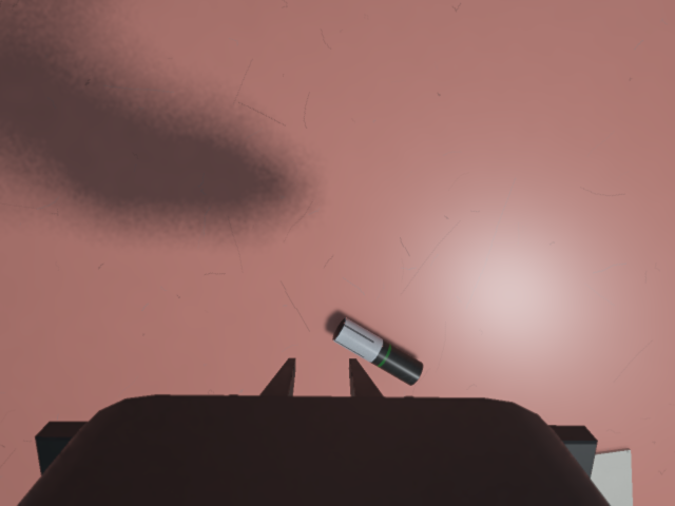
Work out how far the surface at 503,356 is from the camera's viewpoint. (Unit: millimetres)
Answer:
259
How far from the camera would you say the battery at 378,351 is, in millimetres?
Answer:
243
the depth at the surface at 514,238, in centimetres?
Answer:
24.6
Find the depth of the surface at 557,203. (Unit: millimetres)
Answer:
242
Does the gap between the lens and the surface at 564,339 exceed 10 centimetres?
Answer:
Yep.
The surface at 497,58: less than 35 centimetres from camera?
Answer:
Yep.
